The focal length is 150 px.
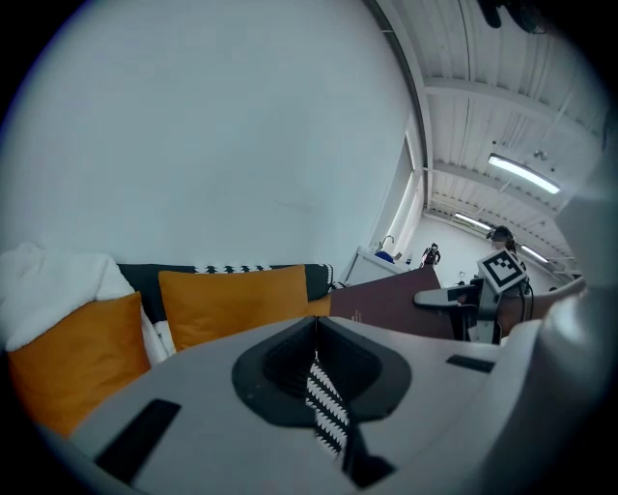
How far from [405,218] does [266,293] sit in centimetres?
357.0

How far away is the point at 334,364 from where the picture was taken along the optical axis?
0.081m

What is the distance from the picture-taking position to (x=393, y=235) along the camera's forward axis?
298.4 cm

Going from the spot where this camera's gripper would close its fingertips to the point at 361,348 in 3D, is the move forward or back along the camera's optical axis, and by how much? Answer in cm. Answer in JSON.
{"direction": "back", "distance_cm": 4.6}

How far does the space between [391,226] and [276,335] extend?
3.239 metres

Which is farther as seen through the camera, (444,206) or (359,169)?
(444,206)

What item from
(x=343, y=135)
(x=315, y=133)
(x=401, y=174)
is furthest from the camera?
(x=401, y=174)

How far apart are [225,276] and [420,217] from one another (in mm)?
6243

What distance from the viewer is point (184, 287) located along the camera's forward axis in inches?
12.08

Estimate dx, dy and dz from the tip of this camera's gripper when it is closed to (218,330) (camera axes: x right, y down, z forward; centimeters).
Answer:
(-25.5, 17.1, 21.4)

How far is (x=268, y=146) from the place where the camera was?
45.1 cm

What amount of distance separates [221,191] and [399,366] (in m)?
0.533

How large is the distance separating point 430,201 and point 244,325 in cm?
587.2

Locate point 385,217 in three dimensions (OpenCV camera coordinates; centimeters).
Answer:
(123.8, -49.4, 222.1)

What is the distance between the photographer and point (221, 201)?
0.419 meters

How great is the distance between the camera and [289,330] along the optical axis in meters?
0.086

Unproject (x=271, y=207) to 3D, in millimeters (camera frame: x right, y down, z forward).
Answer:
(-154, -159, 562)

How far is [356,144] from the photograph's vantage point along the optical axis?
0.769 m

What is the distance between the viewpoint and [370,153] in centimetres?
90.5

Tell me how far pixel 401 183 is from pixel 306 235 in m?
2.456

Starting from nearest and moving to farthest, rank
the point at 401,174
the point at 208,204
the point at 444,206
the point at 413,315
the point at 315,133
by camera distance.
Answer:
the point at 413,315
the point at 208,204
the point at 315,133
the point at 401,174
the point at 444,206

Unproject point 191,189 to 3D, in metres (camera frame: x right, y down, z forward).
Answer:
(-0.346, -0.169, 0.340)

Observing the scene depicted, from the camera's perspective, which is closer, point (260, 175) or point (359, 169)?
point (260, 175)

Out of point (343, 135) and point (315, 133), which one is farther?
point (343, 135)

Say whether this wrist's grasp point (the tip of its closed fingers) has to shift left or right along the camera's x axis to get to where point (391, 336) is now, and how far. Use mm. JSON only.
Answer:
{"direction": "right", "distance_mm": 39}

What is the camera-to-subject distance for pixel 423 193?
371.0 cm

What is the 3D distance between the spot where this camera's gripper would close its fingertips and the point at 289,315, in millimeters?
431
